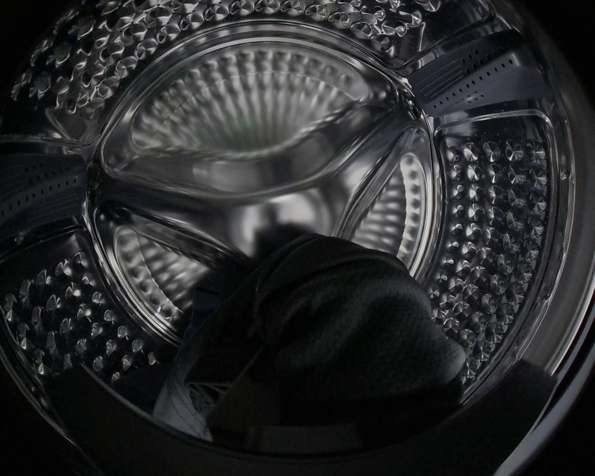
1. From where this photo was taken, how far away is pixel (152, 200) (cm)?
13.1
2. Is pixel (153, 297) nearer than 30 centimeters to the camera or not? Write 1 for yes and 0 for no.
1
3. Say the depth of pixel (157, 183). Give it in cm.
12.5
